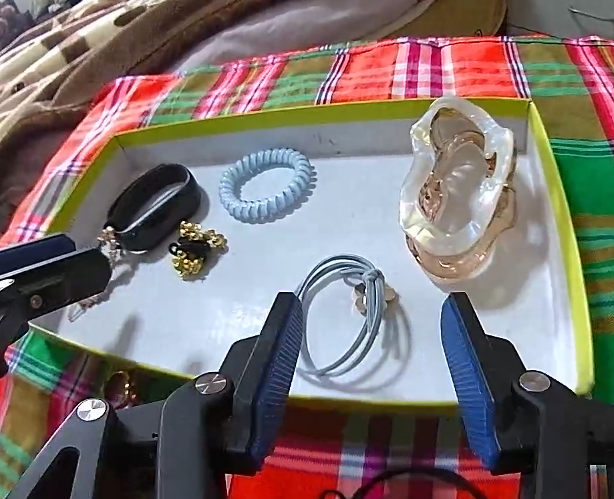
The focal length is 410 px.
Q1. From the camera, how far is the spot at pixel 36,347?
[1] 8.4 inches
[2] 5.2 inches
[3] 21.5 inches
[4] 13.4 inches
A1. [1]

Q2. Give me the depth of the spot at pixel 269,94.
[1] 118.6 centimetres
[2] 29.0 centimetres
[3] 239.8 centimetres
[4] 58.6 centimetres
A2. [2]

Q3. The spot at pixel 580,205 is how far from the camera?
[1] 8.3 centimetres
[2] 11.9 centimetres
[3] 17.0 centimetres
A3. [3]

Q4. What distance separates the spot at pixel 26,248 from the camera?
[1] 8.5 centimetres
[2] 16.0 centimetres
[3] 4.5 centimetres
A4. [2]

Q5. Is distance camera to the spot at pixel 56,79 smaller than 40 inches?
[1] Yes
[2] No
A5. [1]

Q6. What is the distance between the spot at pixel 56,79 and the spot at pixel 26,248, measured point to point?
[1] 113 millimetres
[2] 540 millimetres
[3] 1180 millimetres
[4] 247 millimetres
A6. [2]

